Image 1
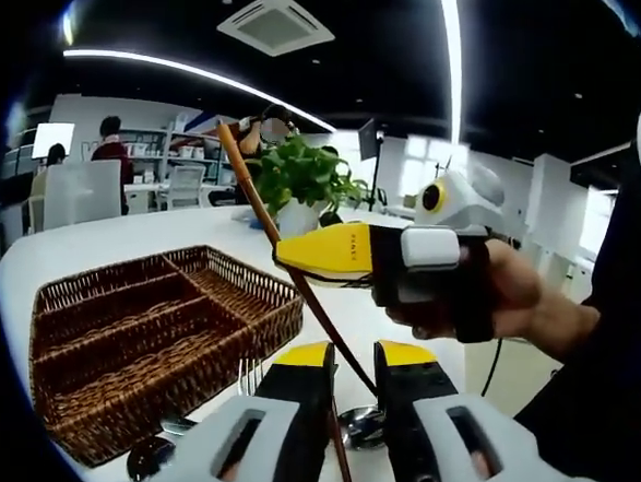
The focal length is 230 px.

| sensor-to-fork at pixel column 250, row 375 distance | 196 mm. |
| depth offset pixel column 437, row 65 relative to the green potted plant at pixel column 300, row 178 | 1444 mm. |
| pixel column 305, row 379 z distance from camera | 75 mm. |
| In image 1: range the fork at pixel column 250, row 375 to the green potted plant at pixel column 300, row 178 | 555 mm. |
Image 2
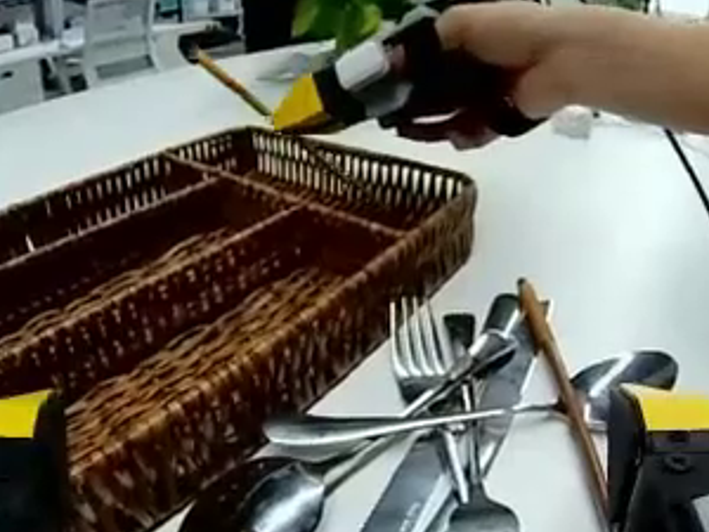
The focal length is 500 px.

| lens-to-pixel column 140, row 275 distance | 317 mm. |
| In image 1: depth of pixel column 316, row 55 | 2513 mm. |
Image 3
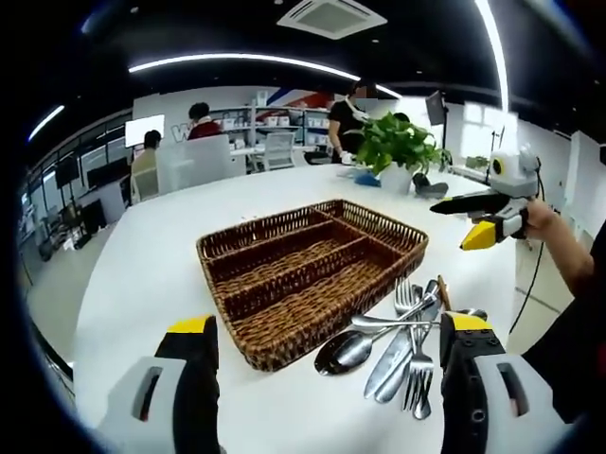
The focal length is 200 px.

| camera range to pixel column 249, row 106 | 3912 mm. |
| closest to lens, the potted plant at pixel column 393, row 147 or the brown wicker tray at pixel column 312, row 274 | The brown wicker tray. |
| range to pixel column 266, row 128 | 4282 mm. |
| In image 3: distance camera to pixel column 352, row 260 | 330 mm. |
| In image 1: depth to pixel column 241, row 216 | 941 mm. |
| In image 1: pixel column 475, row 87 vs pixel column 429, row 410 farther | Pixel column 475, row 87. |
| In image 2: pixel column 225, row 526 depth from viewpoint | 167 mm. |
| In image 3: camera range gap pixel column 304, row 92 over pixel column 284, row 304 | 4159 mm. |
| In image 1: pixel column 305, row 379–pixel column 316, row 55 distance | 3640 mm. |
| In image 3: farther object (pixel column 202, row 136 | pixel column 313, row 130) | Pixel column 313, row 130. |
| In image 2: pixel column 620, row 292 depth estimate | 304 mm. |
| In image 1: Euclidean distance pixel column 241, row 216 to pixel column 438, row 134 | 4883 mm. |
